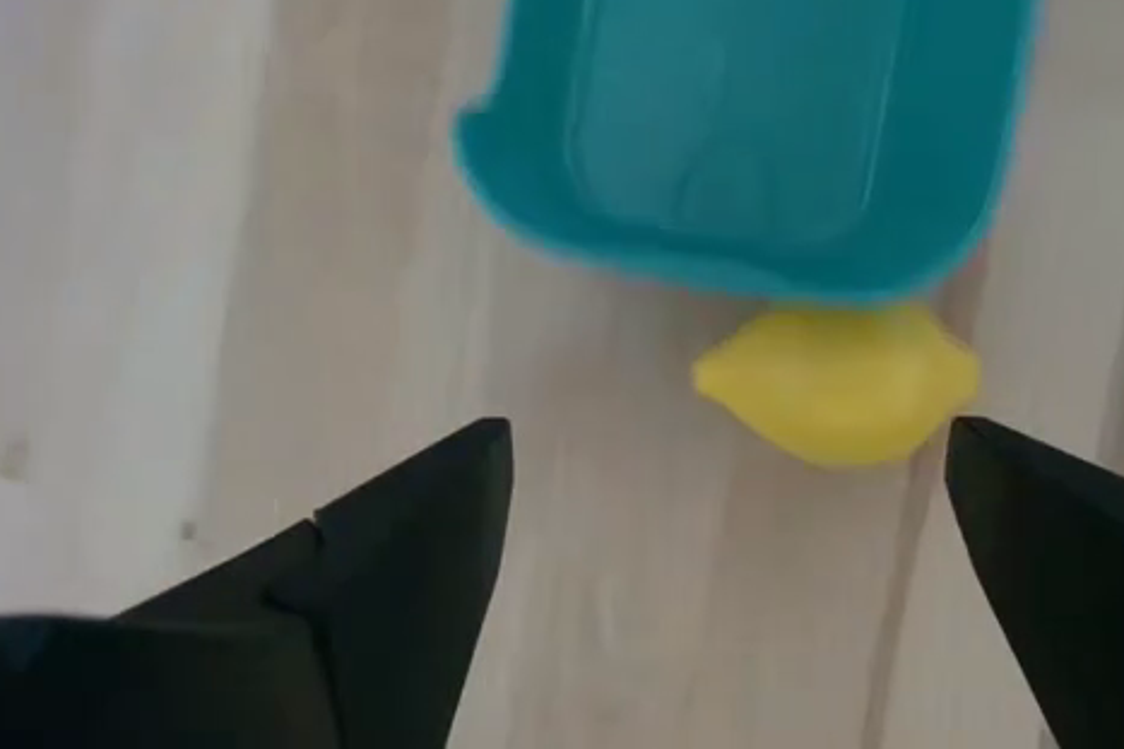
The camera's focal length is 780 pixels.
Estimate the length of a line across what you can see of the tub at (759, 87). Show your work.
True span ≈ 10.3 cm
Opposite edges: (487, 92), (1021, 92)
Apparent span = 1021 - 487 = 534 px
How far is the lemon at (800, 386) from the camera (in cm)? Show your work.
True span ≈ 6.3 cm
Opposite edges: (697, 391), (978, 380)
Apparent span = sqrt((978 - 697)^2 + (391 - 380)^2) = 281 px
Depth = focal length * true span / apparent span = 780 * 6.3 / 281 = 17.5 cm
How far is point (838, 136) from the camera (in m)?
0.198
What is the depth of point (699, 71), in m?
0.198
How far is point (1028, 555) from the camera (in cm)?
8.8
